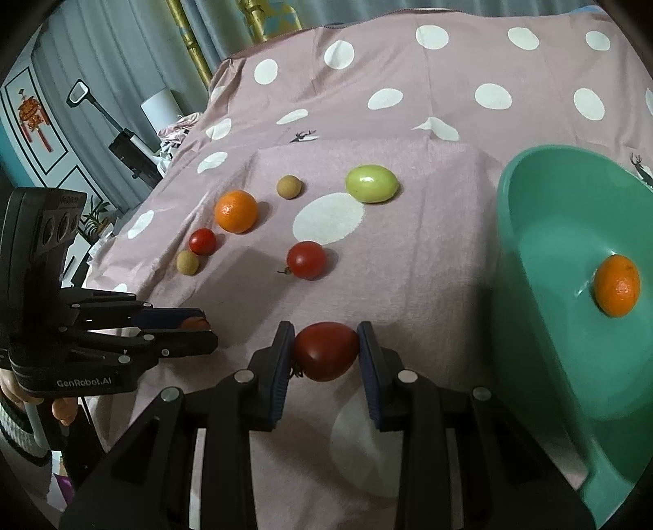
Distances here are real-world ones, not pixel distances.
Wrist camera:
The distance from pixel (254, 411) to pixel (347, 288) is 11.9 cm.
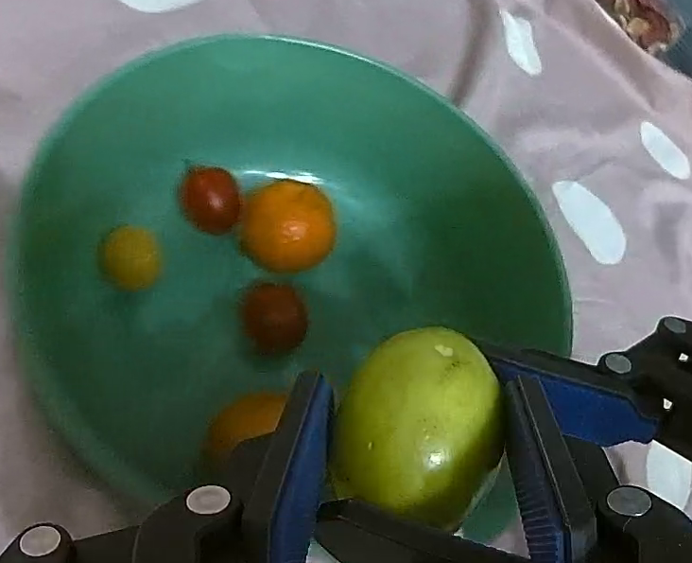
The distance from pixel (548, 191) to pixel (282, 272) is 21.5 cm.
